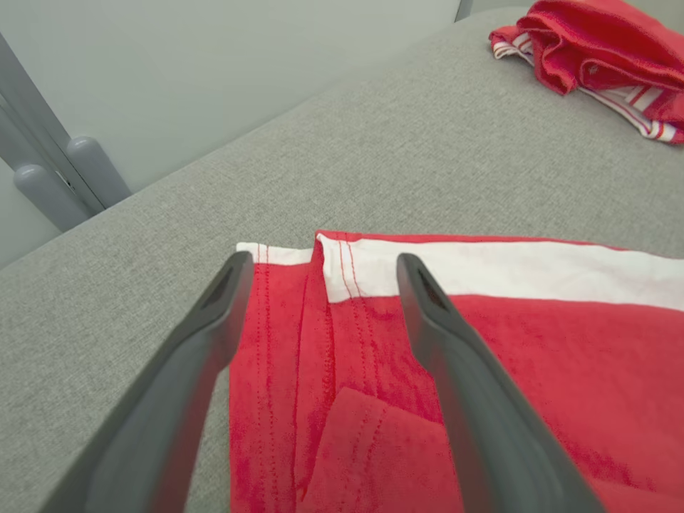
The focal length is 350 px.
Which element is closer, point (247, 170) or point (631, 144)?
point (247, 170)

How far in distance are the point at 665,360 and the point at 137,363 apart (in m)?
0.23

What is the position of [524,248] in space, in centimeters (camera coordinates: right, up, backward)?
(9.3, 0.4, -18.5)

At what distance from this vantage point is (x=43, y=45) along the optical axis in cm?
32.0

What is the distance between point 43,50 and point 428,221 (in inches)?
16.95

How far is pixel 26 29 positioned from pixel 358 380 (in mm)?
454

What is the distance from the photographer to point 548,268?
0.18 metres

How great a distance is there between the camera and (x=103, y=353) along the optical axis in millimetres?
156

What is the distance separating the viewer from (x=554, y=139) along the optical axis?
263 mm

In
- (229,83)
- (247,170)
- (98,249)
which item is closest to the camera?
(98,249)

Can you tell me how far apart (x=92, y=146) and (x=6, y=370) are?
0.37m

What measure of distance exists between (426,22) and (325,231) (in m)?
0.83

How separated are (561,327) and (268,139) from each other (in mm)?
224

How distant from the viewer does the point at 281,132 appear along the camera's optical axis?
0.882 feet

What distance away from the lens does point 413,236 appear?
19.6cm

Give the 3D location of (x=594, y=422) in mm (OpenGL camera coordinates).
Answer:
(97, -64, -139)

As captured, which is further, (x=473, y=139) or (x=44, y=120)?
(x=44, y=120)

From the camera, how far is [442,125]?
0.27 m

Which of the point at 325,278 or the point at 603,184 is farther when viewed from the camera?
the point at 603,184

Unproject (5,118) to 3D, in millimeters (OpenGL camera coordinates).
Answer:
(-369, 151, -335)

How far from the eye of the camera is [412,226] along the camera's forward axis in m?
0.21

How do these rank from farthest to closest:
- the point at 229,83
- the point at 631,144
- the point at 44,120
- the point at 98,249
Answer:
1. the point at 229,83
2. the point at 44,120
3. the point at 631,144
4. the point at 98,249

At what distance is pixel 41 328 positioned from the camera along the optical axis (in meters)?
0.16
